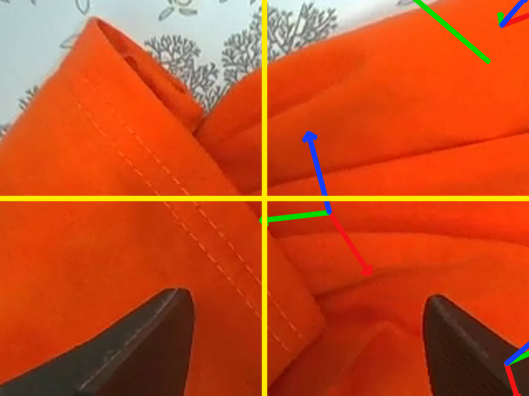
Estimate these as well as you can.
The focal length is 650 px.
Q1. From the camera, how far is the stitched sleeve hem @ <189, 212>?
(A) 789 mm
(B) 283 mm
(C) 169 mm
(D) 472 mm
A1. (C)

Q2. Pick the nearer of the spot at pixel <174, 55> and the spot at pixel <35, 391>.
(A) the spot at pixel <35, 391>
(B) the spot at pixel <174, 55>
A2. (A)

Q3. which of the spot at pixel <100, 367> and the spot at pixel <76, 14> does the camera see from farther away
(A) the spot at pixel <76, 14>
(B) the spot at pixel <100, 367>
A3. (A)

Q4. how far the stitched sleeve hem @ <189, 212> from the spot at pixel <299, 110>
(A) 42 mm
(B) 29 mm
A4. (A)

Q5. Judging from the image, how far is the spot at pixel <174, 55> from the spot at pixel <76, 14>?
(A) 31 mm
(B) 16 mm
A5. (A)

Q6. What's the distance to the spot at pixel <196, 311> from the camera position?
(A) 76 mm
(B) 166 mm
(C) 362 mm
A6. (B)

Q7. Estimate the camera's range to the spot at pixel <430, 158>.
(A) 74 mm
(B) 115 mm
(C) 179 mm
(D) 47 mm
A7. (C)

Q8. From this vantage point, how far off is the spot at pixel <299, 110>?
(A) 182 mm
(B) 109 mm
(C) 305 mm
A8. (A)

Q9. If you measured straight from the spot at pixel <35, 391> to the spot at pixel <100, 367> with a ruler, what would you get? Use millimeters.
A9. 11 mm

